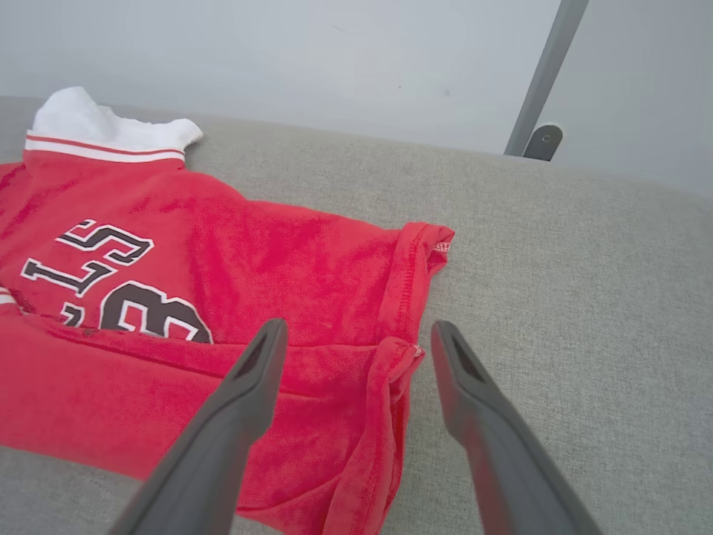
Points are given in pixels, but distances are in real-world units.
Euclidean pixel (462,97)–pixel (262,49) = 27cm
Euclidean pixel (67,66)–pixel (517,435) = 76cm
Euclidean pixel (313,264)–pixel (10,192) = 27cm
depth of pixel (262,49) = 50cm
